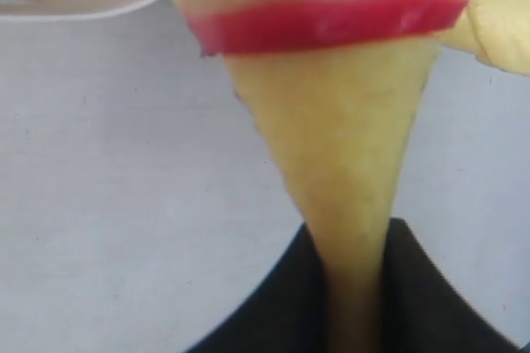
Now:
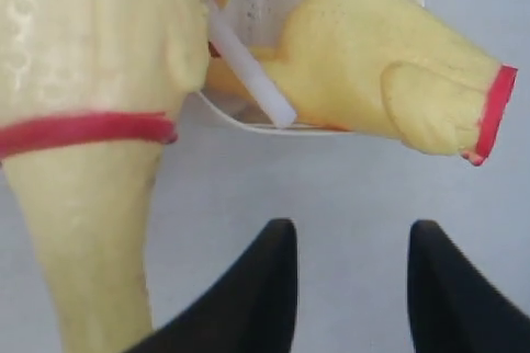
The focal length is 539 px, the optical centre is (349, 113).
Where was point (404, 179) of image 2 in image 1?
[444, 106]
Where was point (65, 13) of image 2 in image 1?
out of view
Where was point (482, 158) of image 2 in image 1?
out of view
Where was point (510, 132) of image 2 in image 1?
out of view
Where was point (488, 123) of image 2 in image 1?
out of view
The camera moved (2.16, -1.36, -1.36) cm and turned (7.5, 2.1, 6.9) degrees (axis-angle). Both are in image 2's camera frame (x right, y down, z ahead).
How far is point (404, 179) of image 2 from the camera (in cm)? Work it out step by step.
Match in image 1: (444, 106)
Lens distortion: small
With the camera's turn undone = (444, 106) rotated by (-7.5, -2.1, -6.9) degrees = (427, 166)
Shift in x = 427 - 404 = 23 px
Pixels from centre = 427 - 349 = 78 px
Depth = (focal length * move right - pixels from centre * move ahead) / shift = (539 * 2.16 - 78 * (-1.36)) / 23 = (1164.24 - (-106.08)) / 23 = 1270.32 / 23 = 55.2 cm
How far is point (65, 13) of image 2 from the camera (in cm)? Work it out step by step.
Match in image 1: out of view, so can't triangulate
Depth by eye ~ 13.3 cm
